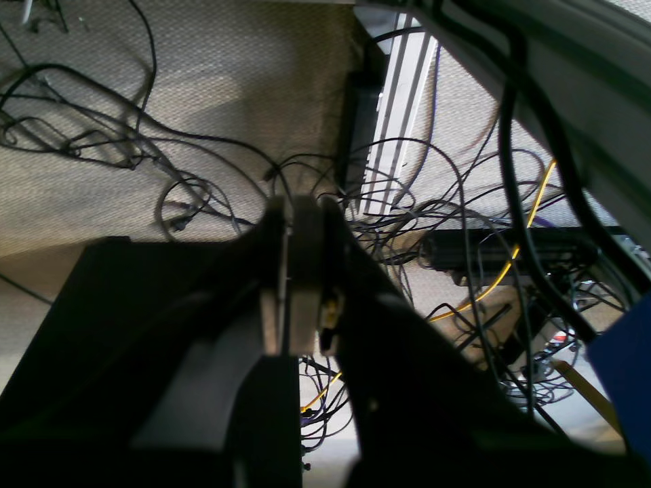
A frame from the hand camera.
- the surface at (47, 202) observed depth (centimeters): 68.0
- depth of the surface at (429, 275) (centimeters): 90.7
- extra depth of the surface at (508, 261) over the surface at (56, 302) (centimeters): 27.0
